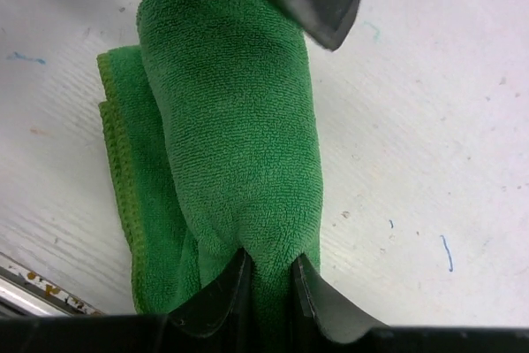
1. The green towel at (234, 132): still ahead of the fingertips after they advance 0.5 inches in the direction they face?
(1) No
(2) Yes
2
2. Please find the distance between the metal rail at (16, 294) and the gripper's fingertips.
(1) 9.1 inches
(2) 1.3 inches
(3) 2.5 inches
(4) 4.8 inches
4
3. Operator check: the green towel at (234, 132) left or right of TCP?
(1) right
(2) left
2
